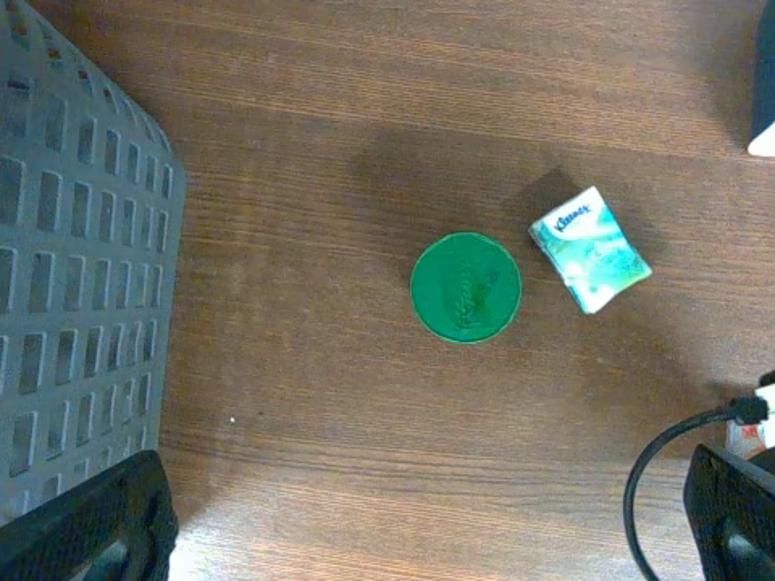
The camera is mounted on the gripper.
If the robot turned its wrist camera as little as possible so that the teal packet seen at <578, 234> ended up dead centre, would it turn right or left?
Right.
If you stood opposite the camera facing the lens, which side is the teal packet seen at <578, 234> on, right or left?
Left.
